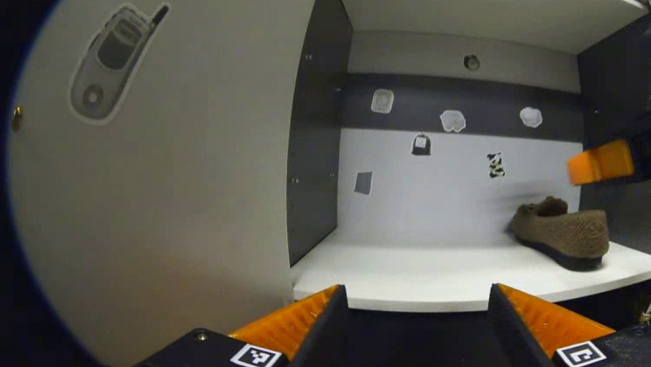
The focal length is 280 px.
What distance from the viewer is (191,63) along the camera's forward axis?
117 mm

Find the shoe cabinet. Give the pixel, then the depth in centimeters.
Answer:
(312, 136), 35.6 centimeters

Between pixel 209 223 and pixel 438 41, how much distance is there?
19.60 inches

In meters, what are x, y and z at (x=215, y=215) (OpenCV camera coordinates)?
(-0.066, 0.021, 0.154)

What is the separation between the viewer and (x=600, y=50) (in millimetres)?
258

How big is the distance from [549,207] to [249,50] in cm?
40.1

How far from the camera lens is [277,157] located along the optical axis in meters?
0.226

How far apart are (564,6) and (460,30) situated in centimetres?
20.6

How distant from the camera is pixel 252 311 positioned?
0.183 meters

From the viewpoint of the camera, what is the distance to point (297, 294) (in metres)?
0.255

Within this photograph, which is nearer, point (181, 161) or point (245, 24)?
point (181, 161)

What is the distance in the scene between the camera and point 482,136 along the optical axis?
1.370 feet

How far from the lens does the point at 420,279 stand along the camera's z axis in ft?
0.878

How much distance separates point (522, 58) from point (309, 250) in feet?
1.743

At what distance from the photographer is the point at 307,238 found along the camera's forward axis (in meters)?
0.368

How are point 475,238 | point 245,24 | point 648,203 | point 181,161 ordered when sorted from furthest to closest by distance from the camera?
point 475,238 > point 648,203 > point 245,24 > point 181,161

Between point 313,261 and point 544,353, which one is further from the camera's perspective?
point 313,261

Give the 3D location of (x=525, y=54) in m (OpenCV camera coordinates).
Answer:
(0.358, -0.284, 0.372)
